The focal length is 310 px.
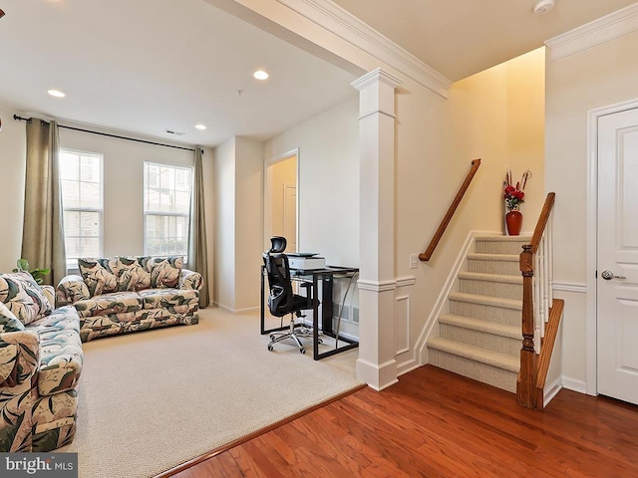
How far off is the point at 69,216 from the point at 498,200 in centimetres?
579

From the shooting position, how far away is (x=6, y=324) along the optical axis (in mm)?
1654

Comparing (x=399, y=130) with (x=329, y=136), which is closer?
(x=399, y=130)

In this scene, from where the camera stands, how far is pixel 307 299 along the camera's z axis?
3420 millimetres

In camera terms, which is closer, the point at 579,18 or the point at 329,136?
the point at 579,18

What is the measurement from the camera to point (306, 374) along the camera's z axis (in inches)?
105

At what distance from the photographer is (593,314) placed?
7.64 ft

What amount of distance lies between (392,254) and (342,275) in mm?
1119

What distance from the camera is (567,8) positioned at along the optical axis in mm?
2113

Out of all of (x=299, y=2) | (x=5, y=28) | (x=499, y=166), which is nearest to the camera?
(x=299, y=2)

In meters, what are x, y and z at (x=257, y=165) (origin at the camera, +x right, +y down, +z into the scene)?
(-1.03, -1.23, 5.18)

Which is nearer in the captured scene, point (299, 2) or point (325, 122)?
point (299, 2)

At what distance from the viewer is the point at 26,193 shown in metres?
3.92

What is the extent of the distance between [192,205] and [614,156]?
17.2 feet

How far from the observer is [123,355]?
3168mm

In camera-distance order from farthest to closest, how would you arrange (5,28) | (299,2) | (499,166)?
1. (499,166)
2. (5,28)
3. (299,2)

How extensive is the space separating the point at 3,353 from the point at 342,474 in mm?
1772

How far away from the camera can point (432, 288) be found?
2996 mm

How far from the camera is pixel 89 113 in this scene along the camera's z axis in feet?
13.1

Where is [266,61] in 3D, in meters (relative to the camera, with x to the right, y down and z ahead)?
(-0.48, -1.63, 2.84)

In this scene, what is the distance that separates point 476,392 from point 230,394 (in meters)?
1.86

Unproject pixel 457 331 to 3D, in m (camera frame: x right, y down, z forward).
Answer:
(1.30, 0.87, 2.91)

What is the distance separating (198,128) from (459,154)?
3.59 meters
